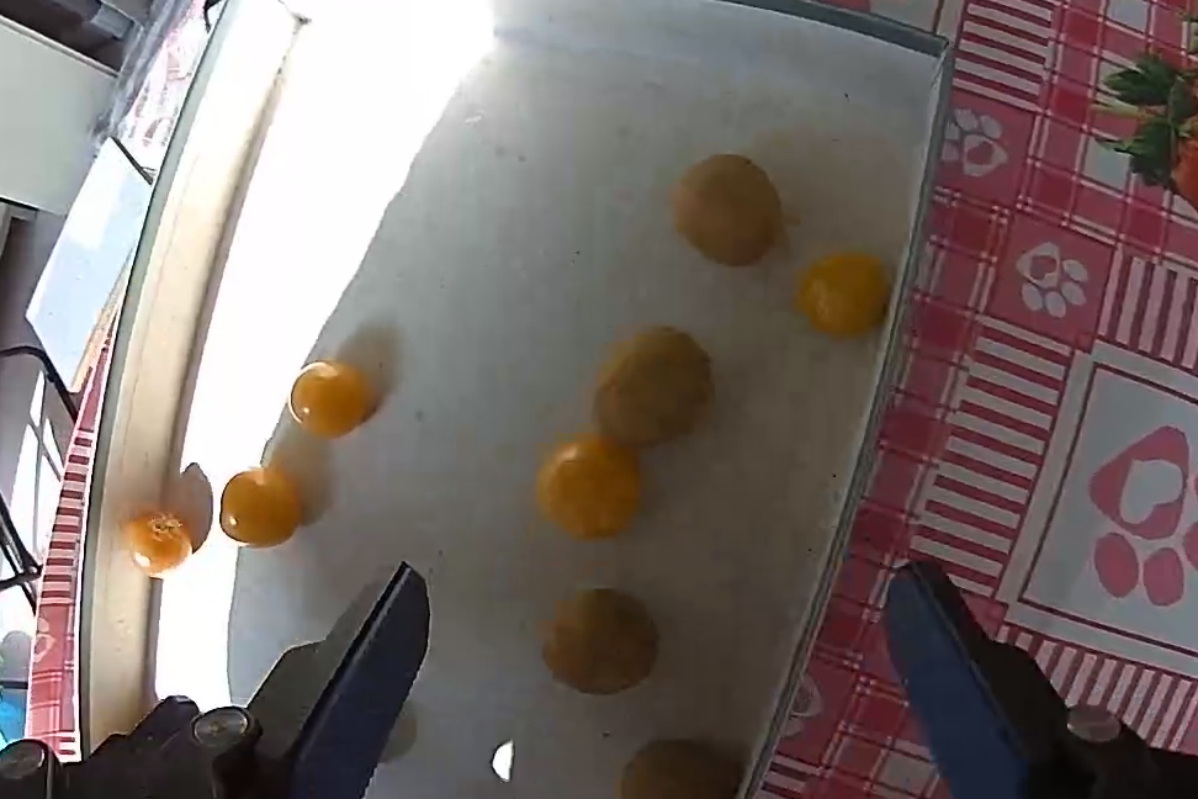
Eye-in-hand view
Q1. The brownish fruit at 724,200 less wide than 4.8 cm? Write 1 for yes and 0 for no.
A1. 1

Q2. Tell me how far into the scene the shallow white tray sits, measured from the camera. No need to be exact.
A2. Roughly 20 cm

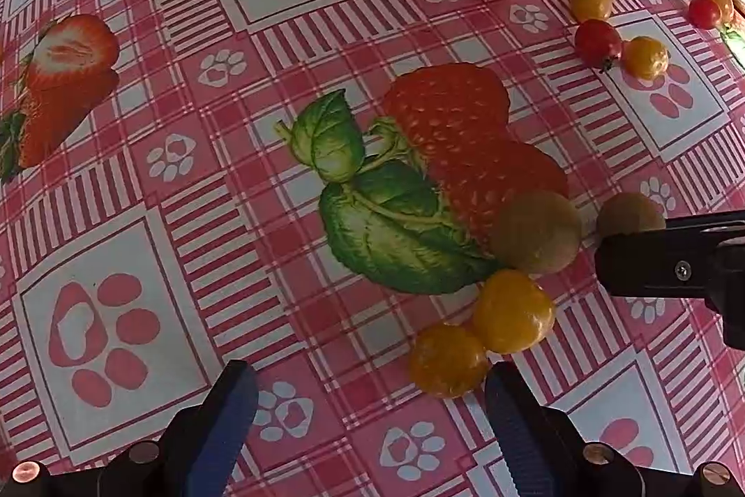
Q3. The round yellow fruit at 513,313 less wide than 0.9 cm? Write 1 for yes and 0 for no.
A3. 0

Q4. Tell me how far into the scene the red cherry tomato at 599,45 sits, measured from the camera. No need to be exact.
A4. Roughly 14 cm

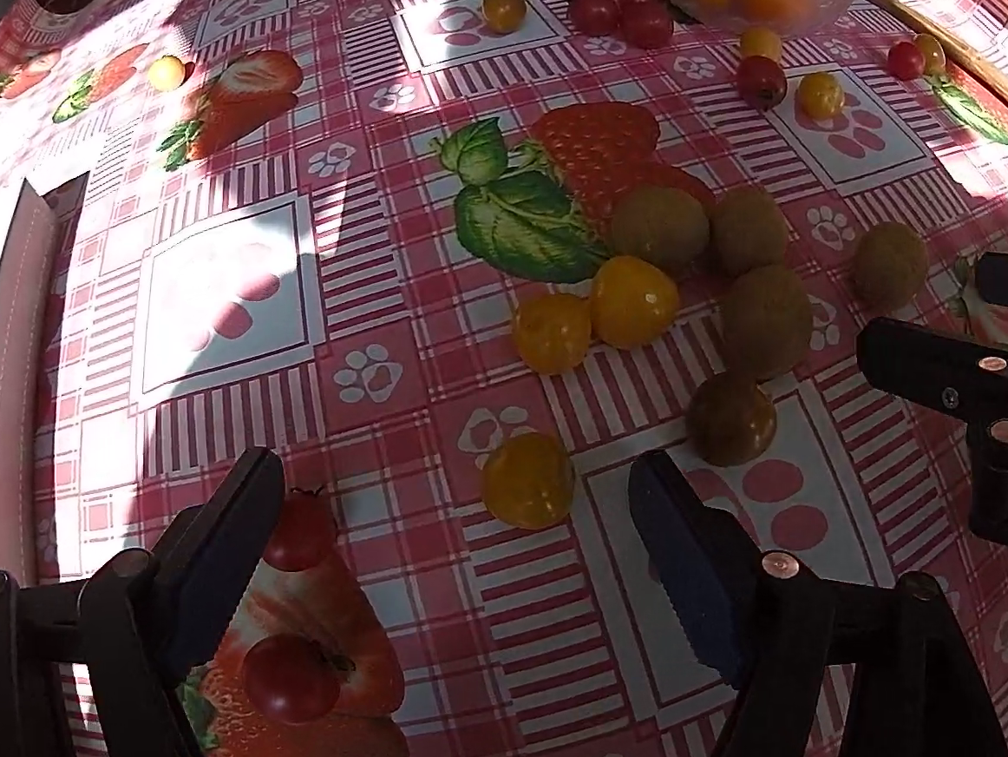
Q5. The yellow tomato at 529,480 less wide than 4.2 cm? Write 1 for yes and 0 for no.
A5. 1

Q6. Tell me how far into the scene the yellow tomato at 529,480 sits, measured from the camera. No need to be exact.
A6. Roughly 11 cm

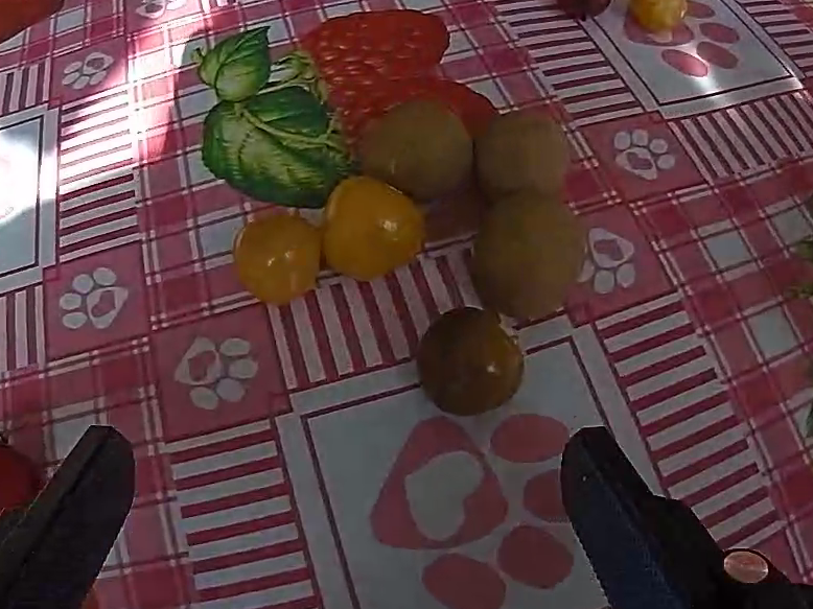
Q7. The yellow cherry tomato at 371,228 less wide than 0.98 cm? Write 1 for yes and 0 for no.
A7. 0

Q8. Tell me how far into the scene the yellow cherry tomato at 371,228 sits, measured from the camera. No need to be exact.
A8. Roughly 14 cm

